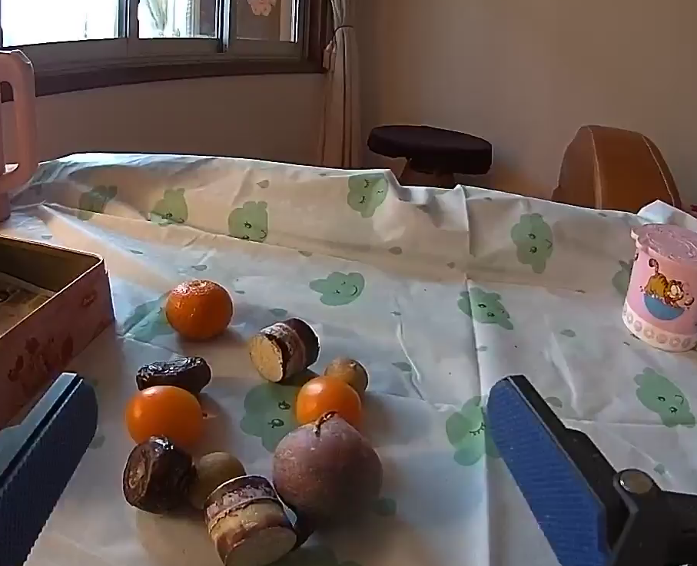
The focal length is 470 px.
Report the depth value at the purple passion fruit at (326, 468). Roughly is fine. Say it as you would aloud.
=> one hundred seventy-seven millimetres
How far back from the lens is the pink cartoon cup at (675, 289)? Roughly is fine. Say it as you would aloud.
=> three hundred eighteen millimetres
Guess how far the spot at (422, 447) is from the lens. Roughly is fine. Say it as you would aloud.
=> two hundred forty-one millimetres
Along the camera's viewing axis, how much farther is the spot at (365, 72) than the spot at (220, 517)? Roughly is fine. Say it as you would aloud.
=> two thousand two hundred ninety-six millimetres
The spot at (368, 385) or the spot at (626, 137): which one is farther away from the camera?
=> the spot at (626, 137)
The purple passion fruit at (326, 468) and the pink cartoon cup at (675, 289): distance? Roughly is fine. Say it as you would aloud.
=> three hundred sixteen millimetres
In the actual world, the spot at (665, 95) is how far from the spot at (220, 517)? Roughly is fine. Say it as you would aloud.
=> two thousand five hundred ninety-three millimetres
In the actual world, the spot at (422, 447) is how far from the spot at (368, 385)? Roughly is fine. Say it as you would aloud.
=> fifty-eight millimetres
